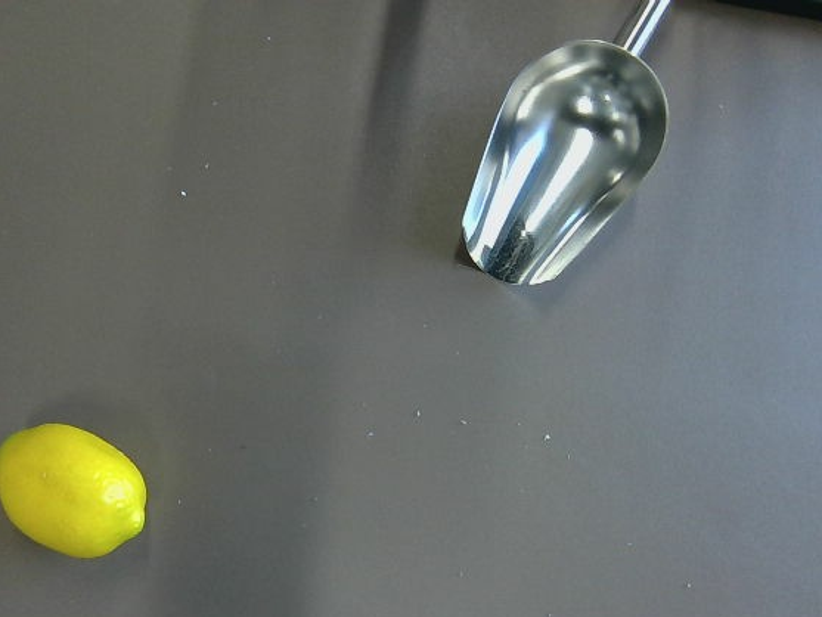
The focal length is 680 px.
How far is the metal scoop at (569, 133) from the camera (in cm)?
39.7
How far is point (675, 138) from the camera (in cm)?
42.5
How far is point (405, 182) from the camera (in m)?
0.426
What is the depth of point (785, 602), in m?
0.397
